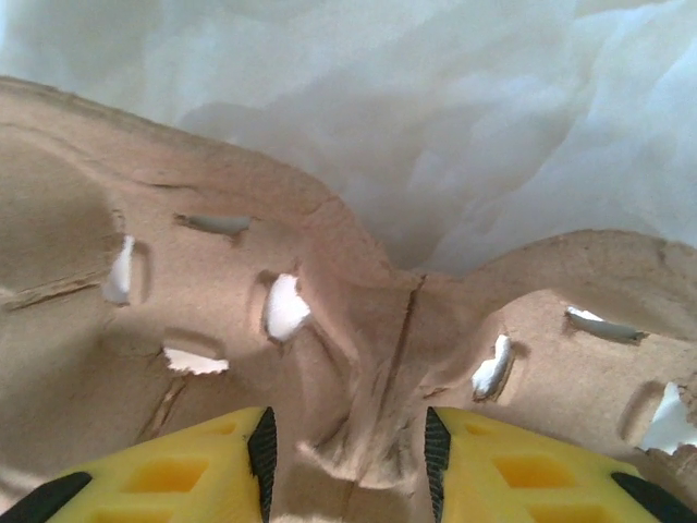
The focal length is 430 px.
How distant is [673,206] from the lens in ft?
0.347

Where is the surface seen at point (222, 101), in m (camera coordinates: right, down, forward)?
(-0.033, -0.044, 0.113)

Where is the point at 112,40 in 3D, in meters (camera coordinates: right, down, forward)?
(-0.063, -0.060, 0.112)

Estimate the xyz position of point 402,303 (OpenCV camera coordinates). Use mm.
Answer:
(12, 8, 98)

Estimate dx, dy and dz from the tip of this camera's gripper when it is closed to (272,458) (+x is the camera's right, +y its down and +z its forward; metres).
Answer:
(-0.017, 0.006, -0.001)

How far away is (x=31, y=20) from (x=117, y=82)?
0.088ft

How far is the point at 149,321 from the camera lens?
0.433 ft

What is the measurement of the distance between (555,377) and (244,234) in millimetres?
96

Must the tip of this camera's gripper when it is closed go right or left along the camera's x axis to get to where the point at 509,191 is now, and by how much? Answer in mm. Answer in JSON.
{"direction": "right", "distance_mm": 41}

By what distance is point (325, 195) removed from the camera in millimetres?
99

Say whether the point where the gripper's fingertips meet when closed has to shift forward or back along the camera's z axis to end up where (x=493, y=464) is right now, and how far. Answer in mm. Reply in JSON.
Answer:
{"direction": "back", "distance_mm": 26}

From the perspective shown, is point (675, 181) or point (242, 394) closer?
point (675, 181)

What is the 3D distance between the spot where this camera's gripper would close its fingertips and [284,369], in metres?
0.036

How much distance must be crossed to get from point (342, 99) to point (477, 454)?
0.283ft

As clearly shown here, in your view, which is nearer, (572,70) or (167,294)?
(572,70)

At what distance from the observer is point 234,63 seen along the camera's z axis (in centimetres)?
11.0

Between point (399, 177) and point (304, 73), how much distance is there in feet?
0.117

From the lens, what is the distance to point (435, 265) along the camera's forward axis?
119 millimetres

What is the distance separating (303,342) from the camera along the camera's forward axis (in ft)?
0.404

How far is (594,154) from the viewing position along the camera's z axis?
105 mm

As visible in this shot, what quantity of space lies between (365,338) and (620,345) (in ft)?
0.237

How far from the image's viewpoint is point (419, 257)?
4.69 inches

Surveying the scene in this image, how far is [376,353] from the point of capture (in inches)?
3.84

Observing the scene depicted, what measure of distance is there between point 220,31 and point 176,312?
0.080m

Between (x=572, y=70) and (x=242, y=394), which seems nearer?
(x=572, y=70)
